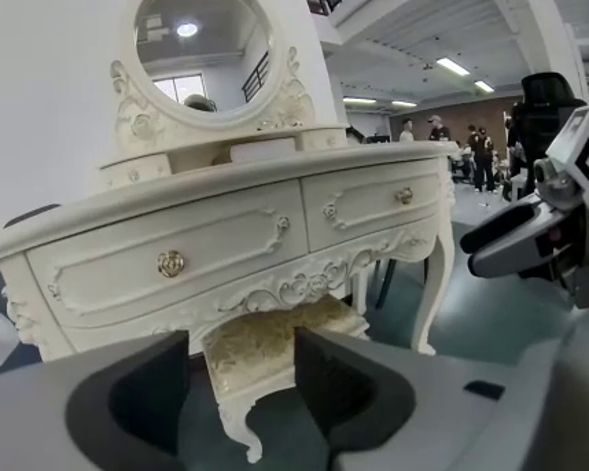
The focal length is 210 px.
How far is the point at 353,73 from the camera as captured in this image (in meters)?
3.579

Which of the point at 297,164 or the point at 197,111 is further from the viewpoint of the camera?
the point at 197,111

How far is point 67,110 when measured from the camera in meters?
0.298

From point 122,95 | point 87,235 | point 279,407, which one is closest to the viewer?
point 87,235

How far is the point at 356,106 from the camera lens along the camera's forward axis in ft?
14.149

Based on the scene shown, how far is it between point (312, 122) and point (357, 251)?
20.37 inches

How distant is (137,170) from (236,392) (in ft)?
1.649

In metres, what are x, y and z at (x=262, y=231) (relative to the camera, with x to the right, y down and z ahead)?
(-0.042, -0.006, 0.278)

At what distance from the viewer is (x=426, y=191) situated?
412mm

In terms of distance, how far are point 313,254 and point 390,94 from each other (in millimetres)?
5846

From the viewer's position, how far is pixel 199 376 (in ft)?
2.200

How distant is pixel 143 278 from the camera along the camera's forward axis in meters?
0.194

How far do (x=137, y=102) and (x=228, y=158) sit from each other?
1.175ft

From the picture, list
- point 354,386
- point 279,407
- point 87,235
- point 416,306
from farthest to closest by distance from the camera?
point 416,306
point 279,407
point 87,235
point 354,386

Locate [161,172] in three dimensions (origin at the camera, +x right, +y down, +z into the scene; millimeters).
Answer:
(-298, -148, 395)

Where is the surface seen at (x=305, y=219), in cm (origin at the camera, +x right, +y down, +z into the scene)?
(1.7, -2.5, 31.6)

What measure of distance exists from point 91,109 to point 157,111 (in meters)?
0.199

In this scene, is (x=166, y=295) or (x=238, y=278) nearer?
(x=166, y=295)

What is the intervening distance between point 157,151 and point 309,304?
508 millimetres

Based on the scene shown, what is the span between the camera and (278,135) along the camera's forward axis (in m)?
0.520

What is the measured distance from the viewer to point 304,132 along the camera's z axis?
22.24 inches

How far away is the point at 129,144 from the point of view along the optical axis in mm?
411

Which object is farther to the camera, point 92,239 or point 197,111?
point 197,111
